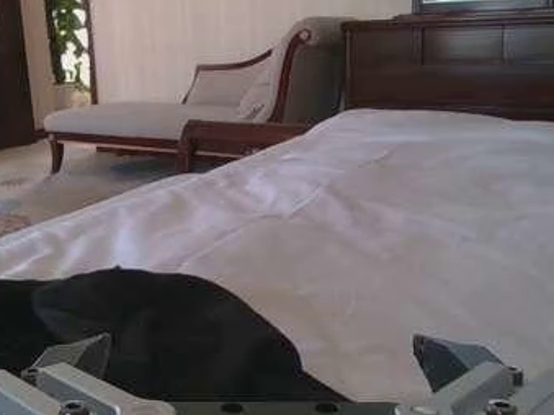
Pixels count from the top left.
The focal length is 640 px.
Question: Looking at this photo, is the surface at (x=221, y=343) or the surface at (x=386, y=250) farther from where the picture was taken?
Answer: The surface at (x=386, y=250) is further.

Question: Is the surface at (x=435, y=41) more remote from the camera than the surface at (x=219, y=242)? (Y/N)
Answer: Y

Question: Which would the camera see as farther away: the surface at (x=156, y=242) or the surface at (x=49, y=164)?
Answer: That would be the surface at (x=49, y=164).

